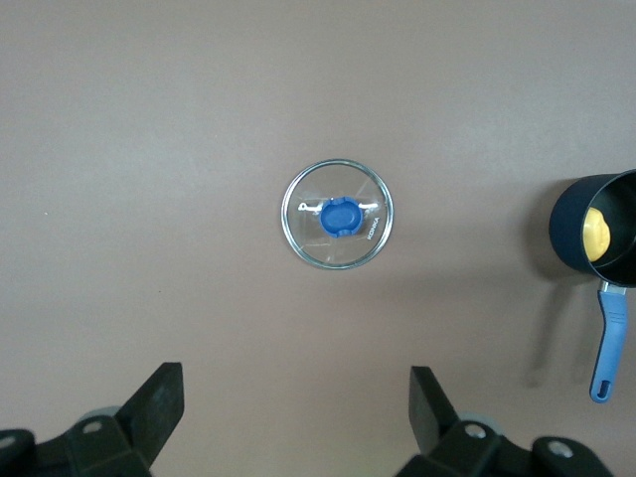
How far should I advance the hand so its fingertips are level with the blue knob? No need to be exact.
39 cm from the fingertips.
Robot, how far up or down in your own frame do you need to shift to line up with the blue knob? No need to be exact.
The blue knob is 7 cm up.
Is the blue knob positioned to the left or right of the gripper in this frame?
That's right.
